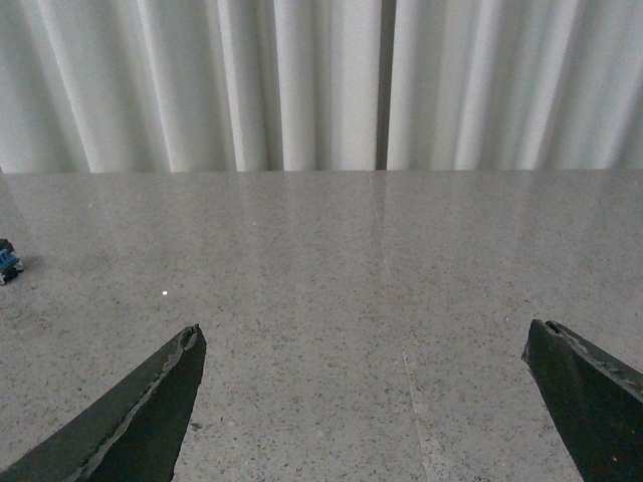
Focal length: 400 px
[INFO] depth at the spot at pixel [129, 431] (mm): 67
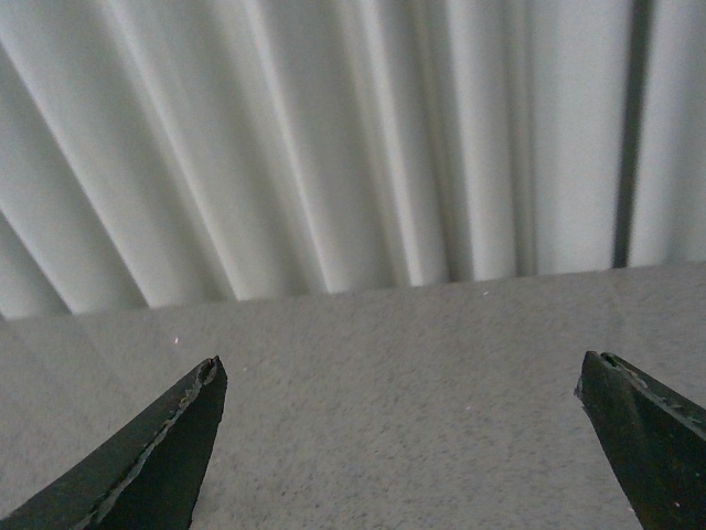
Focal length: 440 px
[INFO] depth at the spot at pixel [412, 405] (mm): 406
